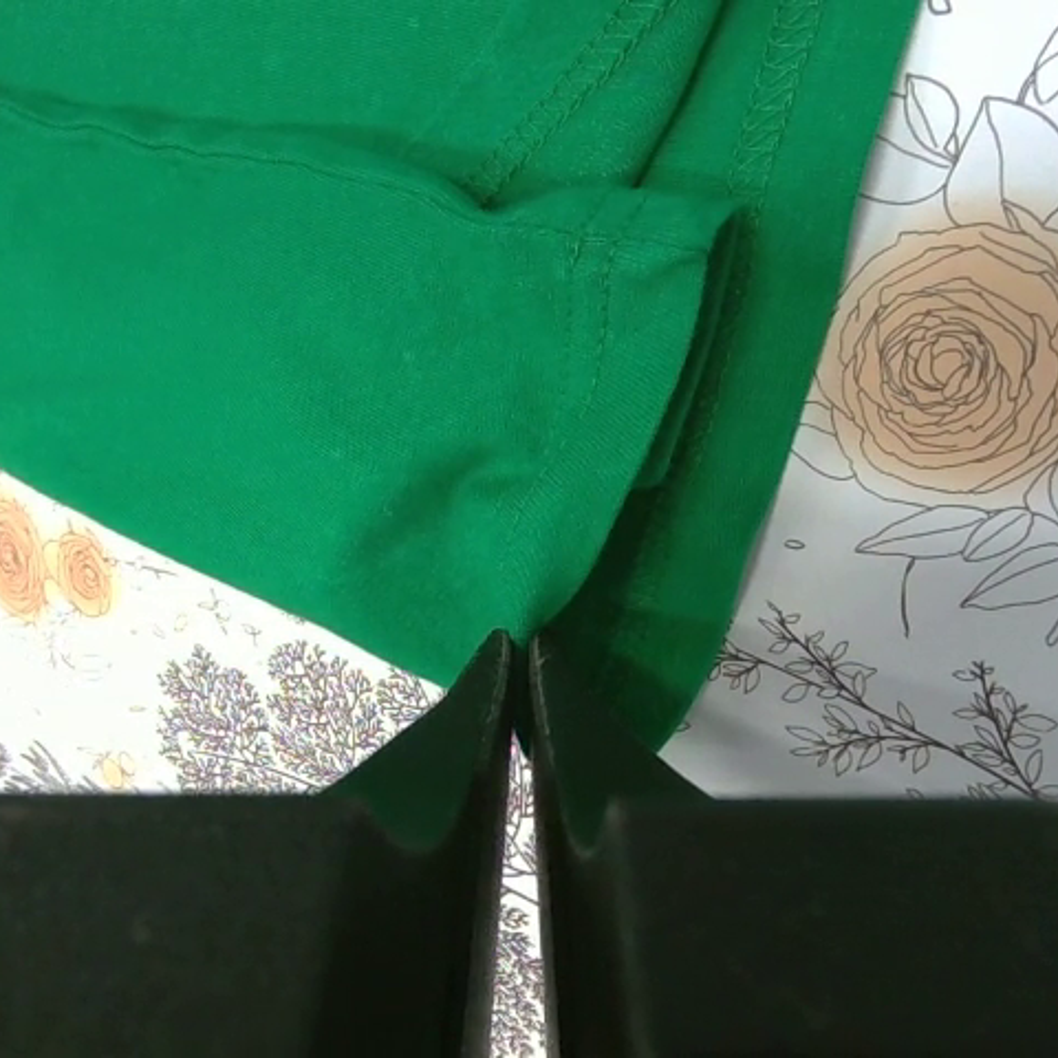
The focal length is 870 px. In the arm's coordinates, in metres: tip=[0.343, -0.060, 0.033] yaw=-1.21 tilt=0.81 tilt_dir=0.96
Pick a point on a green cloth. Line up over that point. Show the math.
Green cloth: at (411, 314)
Where the gripper would land: (565, 623)
Gap right in the image ≈ -0.034 m
Gap up in the image ≈ 0.057 m
Image right, in the arm's axes = (cos(yaw), sin(yaw)) = (cos(-1.21), sin(-1.21)) = (0.353, -0.936)
Image up, in the arm's axes = (-sin(yaw), cos(yaw)) = (0.936, 0.353)
Move = gap right · image right + gap up · image up = -0.034 · (0.353, -0.936) + 0.057 · (0.936, 0.353) = (0.041, 0.052) m
New position = tip + move = (0.343, -0.060) + (0.041, 0.052) = (0.384, -0.008) m
Length of the move = √(0.041² + 0.052²) = 0.066 m
Lined up before moving (within 0.02 m)? 0.066 ≥ 0.02, so no
